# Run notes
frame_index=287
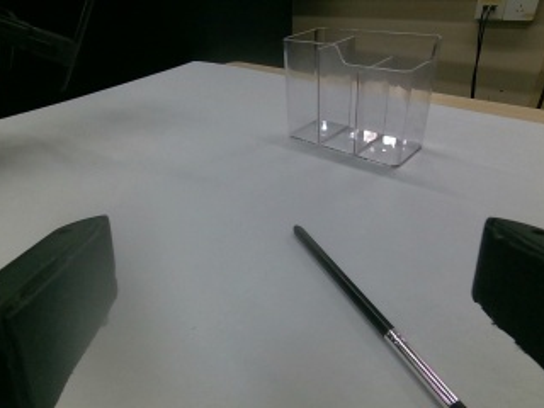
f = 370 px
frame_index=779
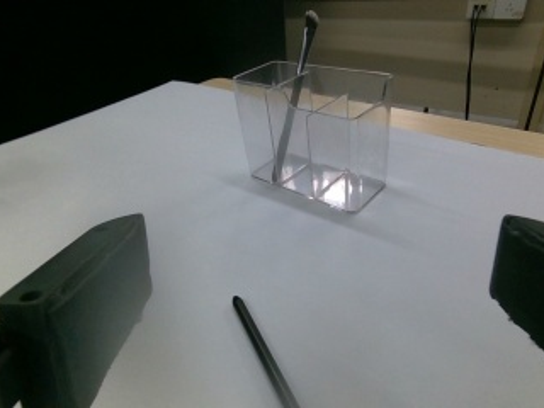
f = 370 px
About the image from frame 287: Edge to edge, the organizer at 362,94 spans 5 in.
